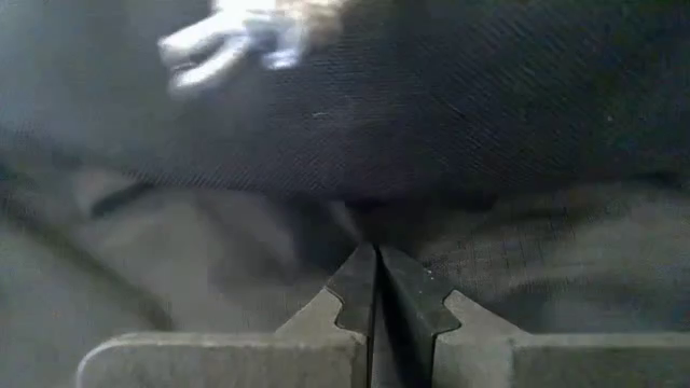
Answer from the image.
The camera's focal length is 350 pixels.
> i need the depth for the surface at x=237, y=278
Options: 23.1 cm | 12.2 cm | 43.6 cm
12.2 cm
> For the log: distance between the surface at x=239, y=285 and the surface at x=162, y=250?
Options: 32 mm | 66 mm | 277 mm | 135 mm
32 mm
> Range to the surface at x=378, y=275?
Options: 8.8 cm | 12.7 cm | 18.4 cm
8.8 cm
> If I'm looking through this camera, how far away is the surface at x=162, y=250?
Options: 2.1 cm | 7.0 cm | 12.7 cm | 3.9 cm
12.7 cm
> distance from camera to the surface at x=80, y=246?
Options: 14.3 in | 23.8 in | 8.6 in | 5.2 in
5.2 in
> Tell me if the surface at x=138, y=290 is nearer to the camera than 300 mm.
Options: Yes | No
Yes
